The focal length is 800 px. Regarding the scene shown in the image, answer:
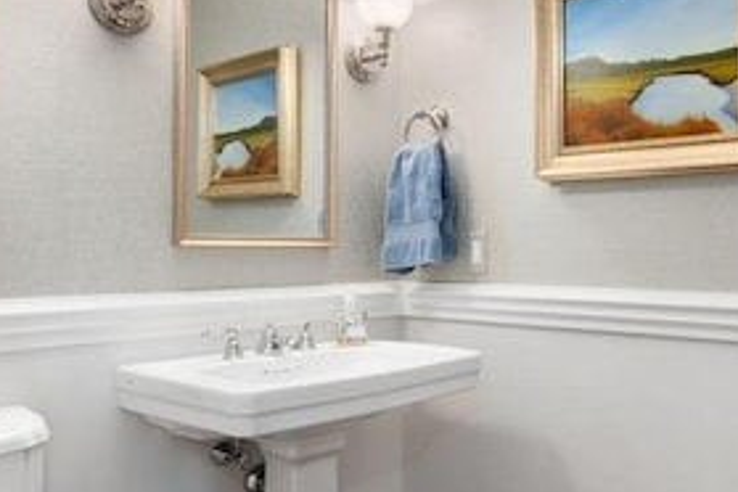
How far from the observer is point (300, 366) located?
85.3 inches

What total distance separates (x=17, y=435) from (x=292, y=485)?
0.66 metres

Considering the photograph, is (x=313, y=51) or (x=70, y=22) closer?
(x=70, y=22)

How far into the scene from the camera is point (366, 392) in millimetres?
1858

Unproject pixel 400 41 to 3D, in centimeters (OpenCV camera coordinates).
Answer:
(12, -68, 270)

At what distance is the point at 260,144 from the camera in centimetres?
238

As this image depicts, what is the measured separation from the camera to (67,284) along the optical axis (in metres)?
2.06

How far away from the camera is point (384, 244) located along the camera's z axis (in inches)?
99.5

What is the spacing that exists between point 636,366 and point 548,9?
102cm

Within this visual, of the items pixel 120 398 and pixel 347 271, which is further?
pixel 347 271

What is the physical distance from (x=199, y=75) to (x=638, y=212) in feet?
4.01

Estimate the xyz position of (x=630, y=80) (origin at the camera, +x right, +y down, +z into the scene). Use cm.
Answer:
(69, -43, 199)

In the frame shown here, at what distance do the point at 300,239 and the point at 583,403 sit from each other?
962mm

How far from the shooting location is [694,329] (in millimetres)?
1834

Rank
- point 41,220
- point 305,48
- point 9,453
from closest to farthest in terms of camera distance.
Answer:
point 9,453
point 41,220
point 305,48

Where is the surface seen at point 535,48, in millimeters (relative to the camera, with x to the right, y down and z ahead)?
(480, -562, 2225)

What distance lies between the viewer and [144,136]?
2.18m

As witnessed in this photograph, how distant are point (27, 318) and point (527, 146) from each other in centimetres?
132

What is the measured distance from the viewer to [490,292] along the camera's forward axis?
2.38 meters

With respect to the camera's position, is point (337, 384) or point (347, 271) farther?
point (347, 271)

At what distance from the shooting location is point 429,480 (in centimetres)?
259

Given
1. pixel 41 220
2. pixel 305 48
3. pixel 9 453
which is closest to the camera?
pixel 9 453

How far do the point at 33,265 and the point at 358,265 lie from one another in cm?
93
